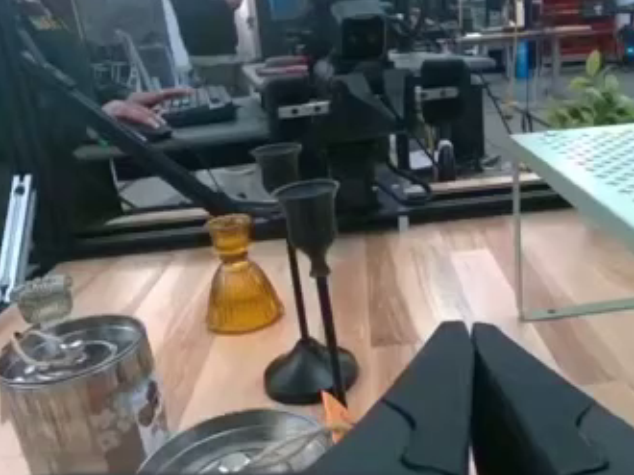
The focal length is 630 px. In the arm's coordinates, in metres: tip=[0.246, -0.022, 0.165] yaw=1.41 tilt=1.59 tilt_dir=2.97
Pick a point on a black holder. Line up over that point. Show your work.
Black holder: at (300, 374)
Where the gripper would land: below the image
Error right in the image ≈ -0.099 m
Error up in the image ≈ 0.279 m
Image right, in the arm's axes = (cos(yaw), sin(yaw)) = (cos(1.41), sin(1.41)) = (0.160, 0.987)
Image up, in the arm's axes = (-sin(yaw), cos(yaw)) = (-0.987, 0.160)
Move = error right × image right + error up × image up = -0.099 × (0.160, 0.987) + 0.279 × (-0.987, 0.160) = (-0.291, -0.053) m
New position = tip + move = (0.246, -0.022) + (-0.291, -0.053) = (-0.045, -0.075) m
Distance to move = √((-0.291)² + (-0.053)²) = 0.296 m
Lined up before the move (within 0.02 m)? 0.296 ≥ 0.02, so no
